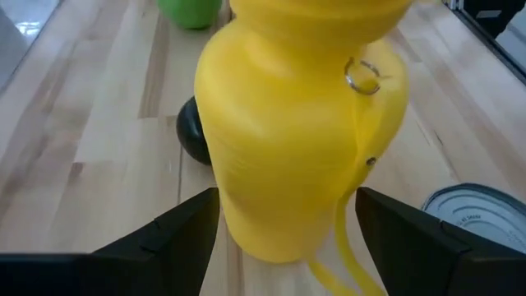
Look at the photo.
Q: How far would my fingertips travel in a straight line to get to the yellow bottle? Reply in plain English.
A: My estimate: 5.0 cm.
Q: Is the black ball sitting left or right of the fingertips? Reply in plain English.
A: Left, no doubt.
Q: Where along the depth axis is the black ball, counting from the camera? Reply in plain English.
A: The depth is 18.8 cm.
